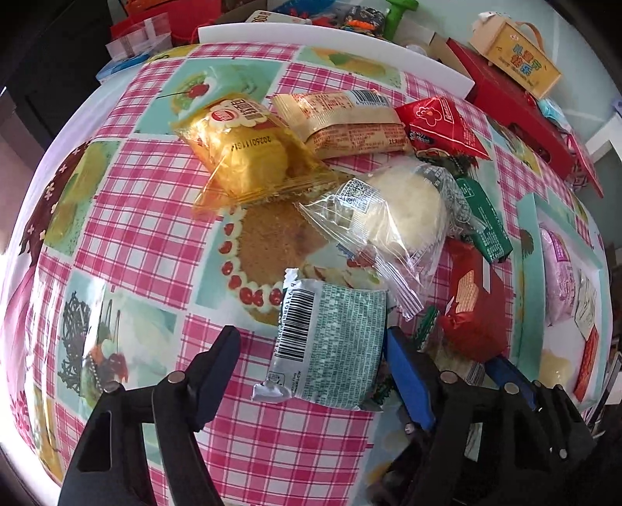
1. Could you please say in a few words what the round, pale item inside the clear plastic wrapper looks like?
A wrapped bun or pastry
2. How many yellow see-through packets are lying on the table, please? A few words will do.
One yellow packet
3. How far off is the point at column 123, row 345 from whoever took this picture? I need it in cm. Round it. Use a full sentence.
The distance from the camera to the point at column 123, row 345 is 11 cm.
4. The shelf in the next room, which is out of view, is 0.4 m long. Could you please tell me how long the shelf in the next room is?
The shelf in the next room is 0.4 m long.
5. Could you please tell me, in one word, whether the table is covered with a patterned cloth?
Yes
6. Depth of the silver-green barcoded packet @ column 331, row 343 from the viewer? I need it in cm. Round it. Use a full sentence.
As far as I can tell, the silver-green barcoded packet @ column 331, row 343 is 10 cm from the camera.
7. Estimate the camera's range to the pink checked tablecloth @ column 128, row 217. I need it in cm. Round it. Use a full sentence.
The picture puts the pink checked tablecloth @ column 128, row 217 at a depth of 13 cm.
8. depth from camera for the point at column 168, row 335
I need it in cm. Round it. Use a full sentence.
The z-distance from the camera to the point at column 168, row 335 is 12 cm.
